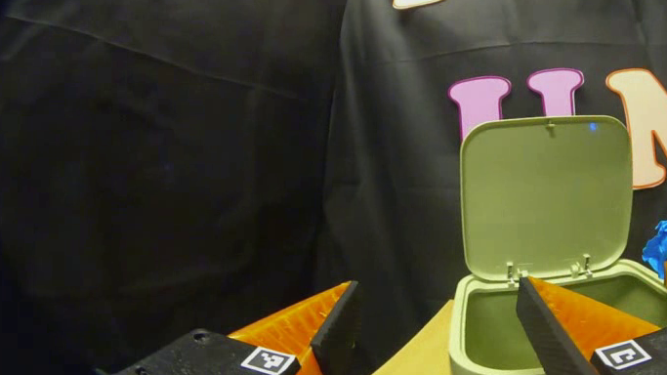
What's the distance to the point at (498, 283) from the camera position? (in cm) around 29.5 cm
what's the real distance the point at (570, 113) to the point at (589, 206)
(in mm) around 397 mm
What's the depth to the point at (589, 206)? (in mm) around 245 mm
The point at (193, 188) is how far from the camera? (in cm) around 50.3 cm
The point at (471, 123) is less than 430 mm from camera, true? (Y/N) N
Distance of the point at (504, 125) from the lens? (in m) around 0.268 m
